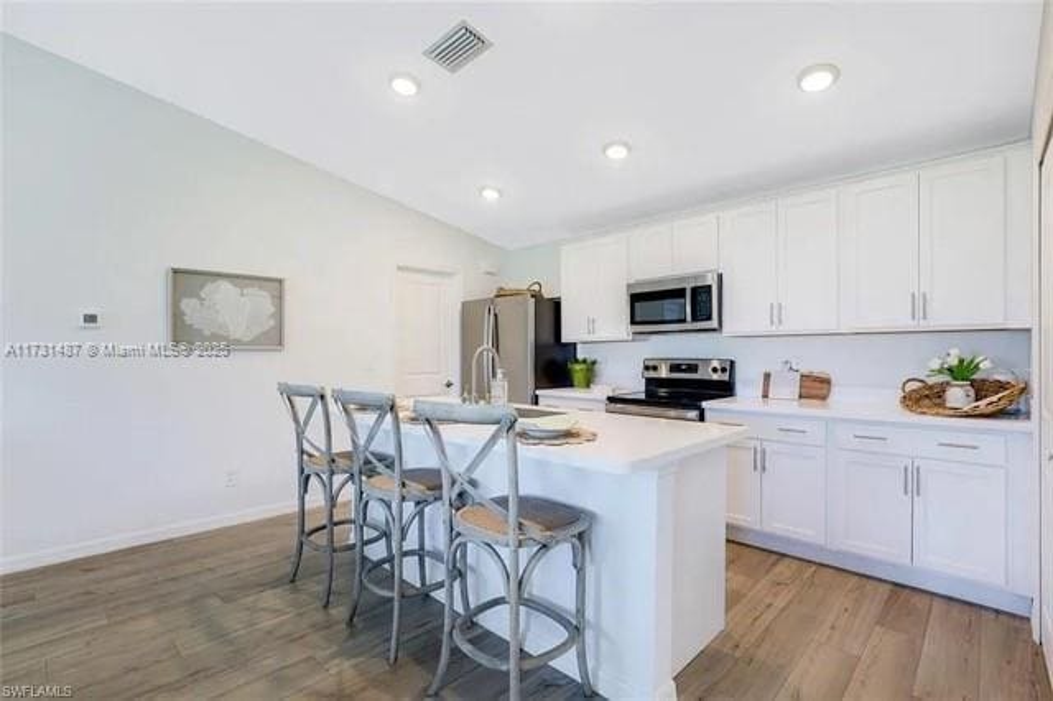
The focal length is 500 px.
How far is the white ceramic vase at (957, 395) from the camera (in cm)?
258.8
